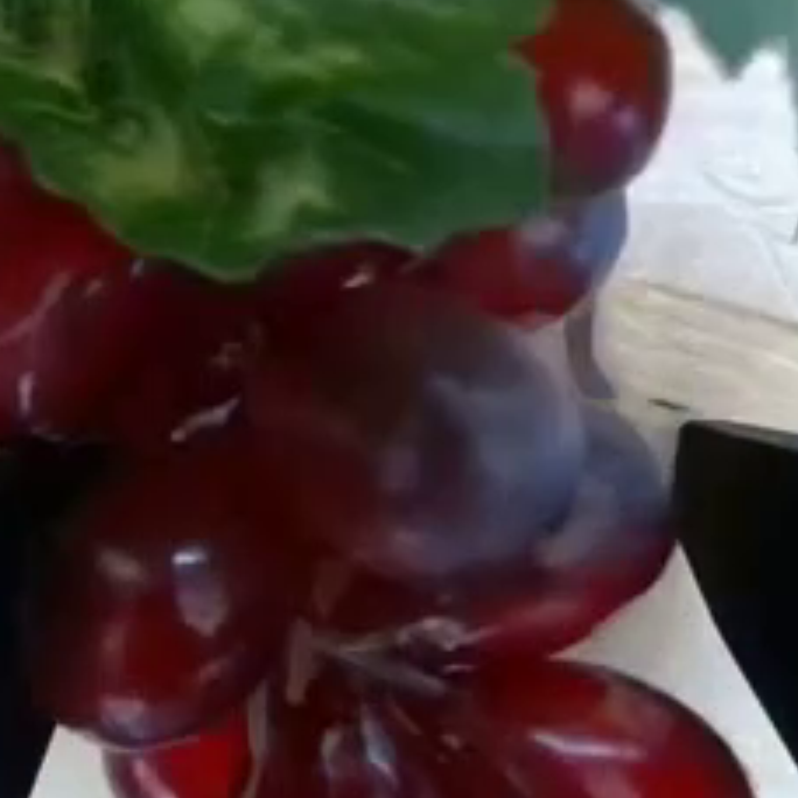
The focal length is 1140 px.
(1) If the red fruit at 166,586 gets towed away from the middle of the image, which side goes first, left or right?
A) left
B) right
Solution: A) left
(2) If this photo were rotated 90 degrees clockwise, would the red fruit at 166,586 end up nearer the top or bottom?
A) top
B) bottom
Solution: A) top
